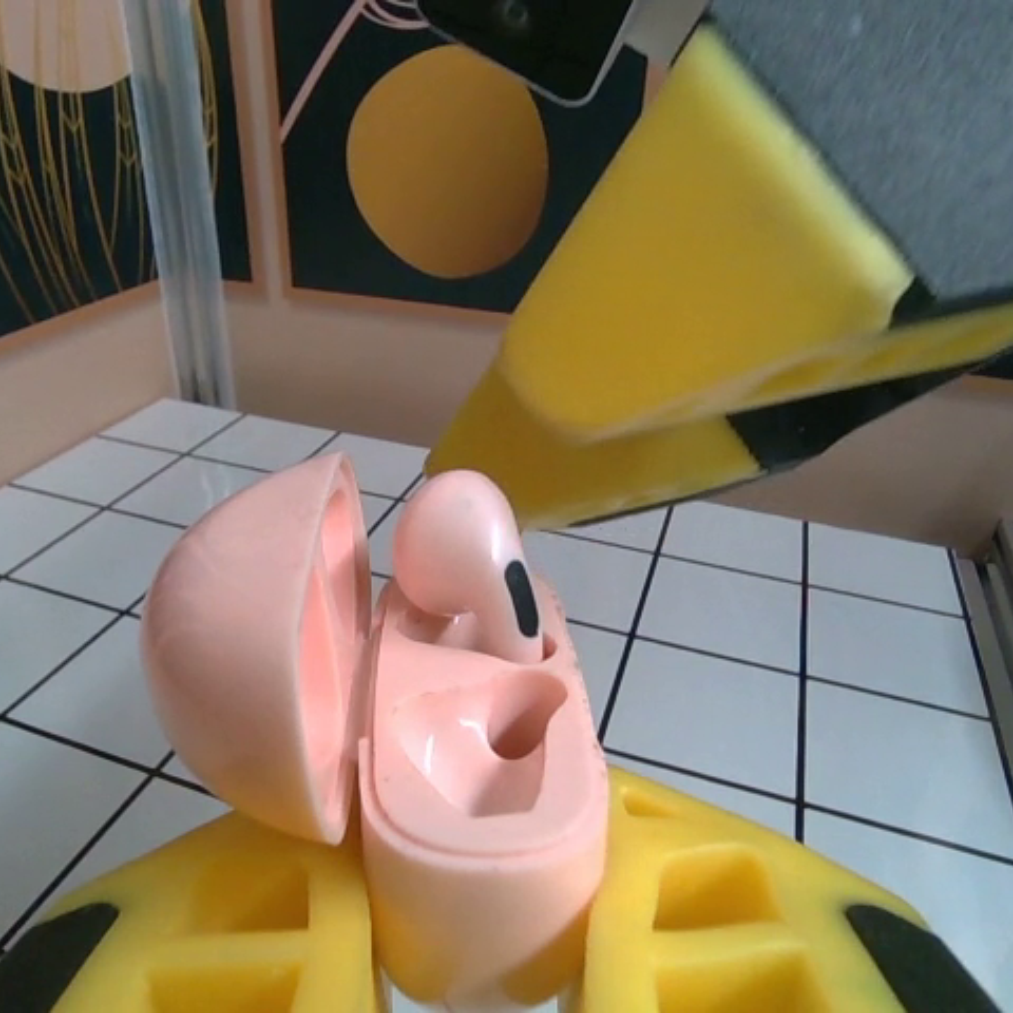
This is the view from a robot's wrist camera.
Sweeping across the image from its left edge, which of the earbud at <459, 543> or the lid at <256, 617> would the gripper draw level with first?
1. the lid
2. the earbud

1. the lid

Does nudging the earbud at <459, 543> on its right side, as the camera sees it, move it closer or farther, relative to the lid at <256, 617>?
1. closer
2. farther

1. closer

